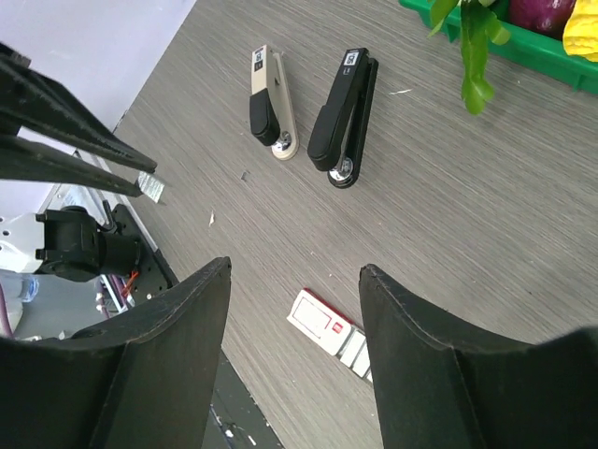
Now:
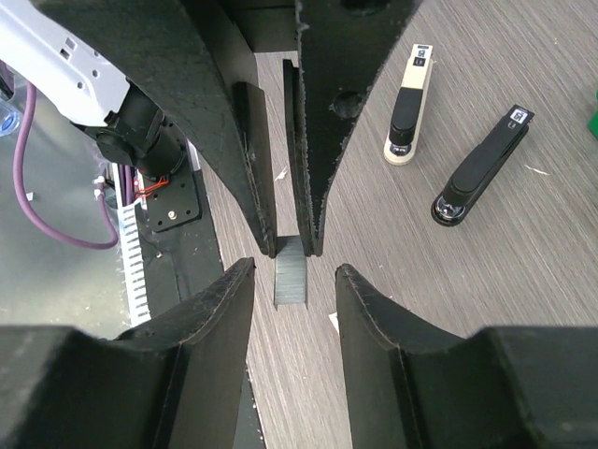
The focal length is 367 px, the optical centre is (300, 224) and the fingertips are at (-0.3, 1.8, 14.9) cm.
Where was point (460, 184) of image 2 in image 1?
[313, 152]
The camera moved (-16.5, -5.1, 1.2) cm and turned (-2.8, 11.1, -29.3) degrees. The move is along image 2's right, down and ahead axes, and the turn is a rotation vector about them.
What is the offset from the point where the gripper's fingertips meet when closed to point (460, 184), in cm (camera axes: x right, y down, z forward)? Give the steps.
In image 1: (313, 152)
Lens distortion: small
Corrected for the turn = (313, 152) rotated by (2.8, -11.1, 29.3) degrees = (283, 132)
Parallax in x = 283 − 460 = -177 px
Pixels from centre = 283 − 300 = -17 px
Depth = (focal length × move right − pixels from centre × move ahead) / parallax = (367 × (-16.5) − (-17) × 1.2) / (-177) = (-6055.5 − (-20.4)) / (-177) = -6035.1 / (-177) = 34.1 cm
Right of the camera = (x − centre x) × depth / focal length = (460 − 300) × 34.1 / 367 = 14.9 cm
Down from the camera = (y − centre y) × depth / focal length = (184 − 224) × 34.1 / 367 = -3.7 cm
From the fingertips = (right, down, depth) − fingertips = (14.9, -3.7, 34.1) − (-0.3, 1.8, 14.9) = (15.2, -5.5, 19.2) cm
Would the fingertips close on that exact spot? no
